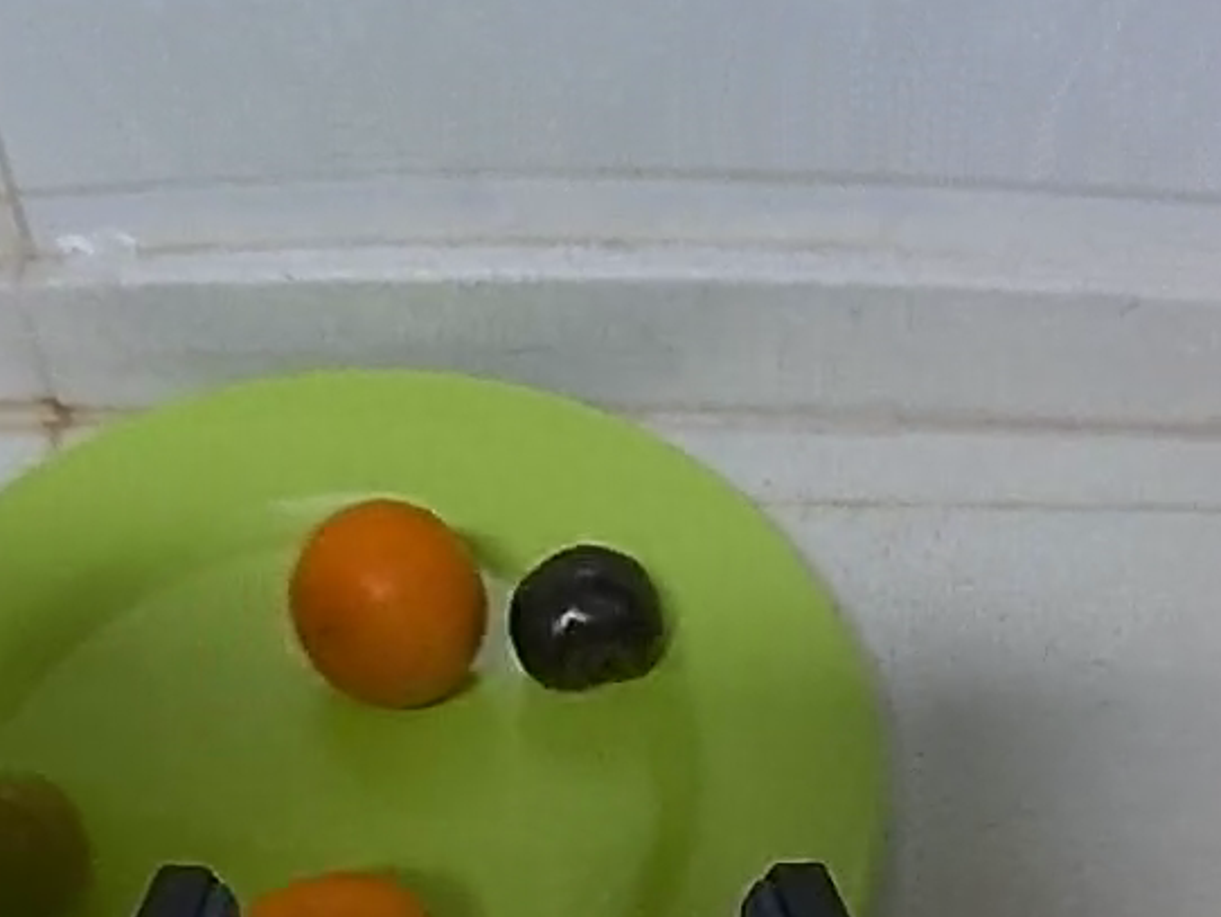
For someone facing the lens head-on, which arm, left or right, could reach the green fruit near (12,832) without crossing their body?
right
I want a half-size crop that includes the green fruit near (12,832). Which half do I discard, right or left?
right
